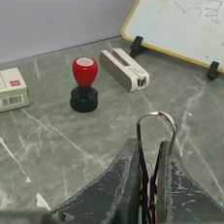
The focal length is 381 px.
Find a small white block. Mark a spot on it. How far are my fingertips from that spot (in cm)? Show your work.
Where the fingertips would meet: at (172, 153), depth ≈ 14.9 cm
Small white block: at (124, 69), depth ≈ 61.8 cm
Forward = object depth - fingertip depth = 61.8 - 14.9 = 46.9 cm
Right of the fingertips ≈ -7.5 cm
Down from the fingertips ≈ -7.7 cm
Straight-line distance = √(forward² + right² + down²) = √(46.9² + (-7.5)² + (-7.7)²) = 48.1 cm
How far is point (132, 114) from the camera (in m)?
0.57
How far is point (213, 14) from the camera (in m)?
0.72
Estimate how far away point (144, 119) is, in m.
0.56
